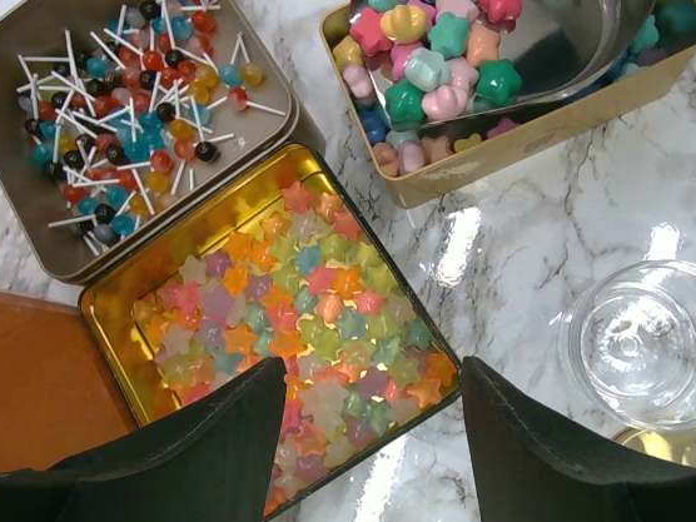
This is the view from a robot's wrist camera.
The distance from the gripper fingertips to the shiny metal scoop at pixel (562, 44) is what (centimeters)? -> Around 22.9 cm to the shiny metal scoop at pixel (562, 44).
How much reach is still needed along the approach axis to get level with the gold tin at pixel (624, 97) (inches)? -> Looks like 7.3 in.
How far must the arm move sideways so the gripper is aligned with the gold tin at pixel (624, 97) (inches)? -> Something like 5.5 in right.
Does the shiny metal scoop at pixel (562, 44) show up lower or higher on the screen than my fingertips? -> The shiny metal scoop at pixel (562, 44) is higher in the picture.
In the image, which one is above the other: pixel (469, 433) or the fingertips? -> The fingertips appear above pixel (469, 433) in the image.
